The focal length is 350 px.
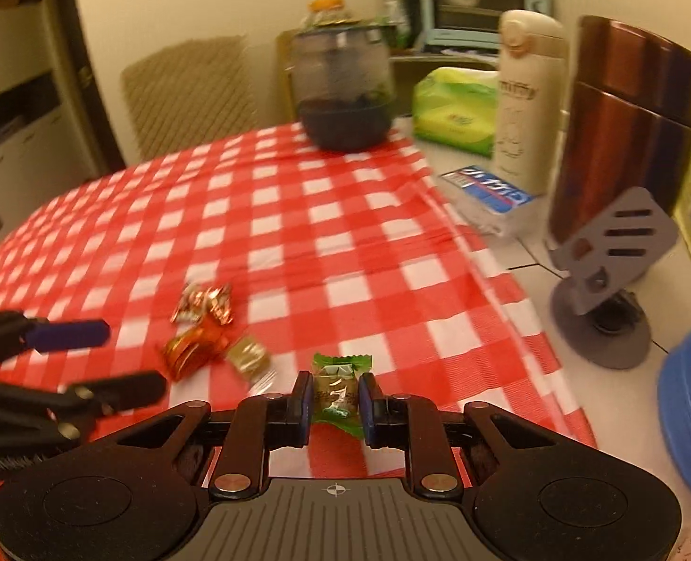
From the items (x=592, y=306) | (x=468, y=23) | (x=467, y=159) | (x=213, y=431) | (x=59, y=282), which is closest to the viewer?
(x=213, y=431)

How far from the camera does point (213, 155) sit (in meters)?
0.480

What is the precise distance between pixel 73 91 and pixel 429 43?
3.009 m

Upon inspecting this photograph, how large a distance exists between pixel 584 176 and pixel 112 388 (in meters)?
0.333

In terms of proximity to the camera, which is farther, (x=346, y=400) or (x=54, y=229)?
(x=54, y=229)

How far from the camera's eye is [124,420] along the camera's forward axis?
0.178 meters

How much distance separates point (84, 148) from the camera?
2.339 meters

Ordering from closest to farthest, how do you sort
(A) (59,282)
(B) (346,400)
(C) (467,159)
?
(B) (346,400)
(A) (59,282)
(C) (467,159)

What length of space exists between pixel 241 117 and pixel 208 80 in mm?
171

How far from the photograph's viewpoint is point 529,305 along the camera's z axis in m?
0.213

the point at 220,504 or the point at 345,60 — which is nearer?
the point at 220,504

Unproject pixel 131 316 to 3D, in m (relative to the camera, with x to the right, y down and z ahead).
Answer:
(-0.172, 0.027, 0.245)

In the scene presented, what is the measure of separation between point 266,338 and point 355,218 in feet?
0.457

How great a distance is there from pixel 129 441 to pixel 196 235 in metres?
0.284

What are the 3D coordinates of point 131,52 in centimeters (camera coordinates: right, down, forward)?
(-79.2, -87.5, 93.8)

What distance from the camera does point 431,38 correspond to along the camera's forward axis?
0.844 metres

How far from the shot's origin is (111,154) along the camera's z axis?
259.8cm

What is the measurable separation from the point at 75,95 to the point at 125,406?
3405 millimetres

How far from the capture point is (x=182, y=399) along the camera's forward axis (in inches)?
7.48

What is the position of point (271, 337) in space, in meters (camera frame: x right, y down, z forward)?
(-0.047, 0.036, 0.220)

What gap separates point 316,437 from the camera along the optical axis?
0.169 metres

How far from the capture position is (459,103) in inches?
15.39

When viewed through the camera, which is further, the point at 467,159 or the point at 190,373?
the point at 467,159
